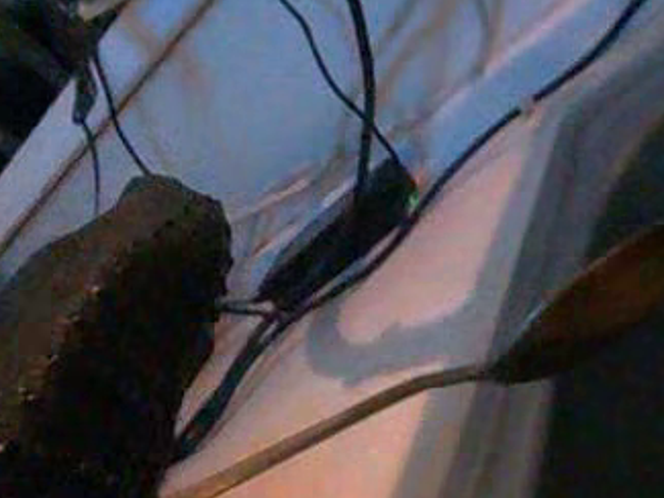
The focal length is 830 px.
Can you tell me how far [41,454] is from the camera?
0.224 feet

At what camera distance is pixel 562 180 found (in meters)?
0.389

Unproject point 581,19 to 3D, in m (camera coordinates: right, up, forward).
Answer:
(0.148, 0.137, 0.463)

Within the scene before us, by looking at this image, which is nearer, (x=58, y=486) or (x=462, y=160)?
(x=58, y=486)

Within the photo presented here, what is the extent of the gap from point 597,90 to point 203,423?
1.066ft

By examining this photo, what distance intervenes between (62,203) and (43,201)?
1.9 cm

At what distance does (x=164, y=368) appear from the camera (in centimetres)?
8.7

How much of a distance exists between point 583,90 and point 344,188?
210mm

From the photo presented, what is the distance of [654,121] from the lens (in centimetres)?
36.3

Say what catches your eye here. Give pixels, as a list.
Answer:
- spoon (609,282)

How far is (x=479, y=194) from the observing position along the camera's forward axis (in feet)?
1.534

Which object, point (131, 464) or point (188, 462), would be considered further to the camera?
point (188, 462)

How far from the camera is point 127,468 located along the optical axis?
8.0 cm

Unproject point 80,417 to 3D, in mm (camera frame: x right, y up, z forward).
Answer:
(-20, -14, 73)

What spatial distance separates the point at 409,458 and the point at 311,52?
31.5 cm

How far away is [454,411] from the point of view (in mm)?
311

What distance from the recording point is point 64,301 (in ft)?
0.247

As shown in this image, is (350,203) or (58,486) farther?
(350,203)
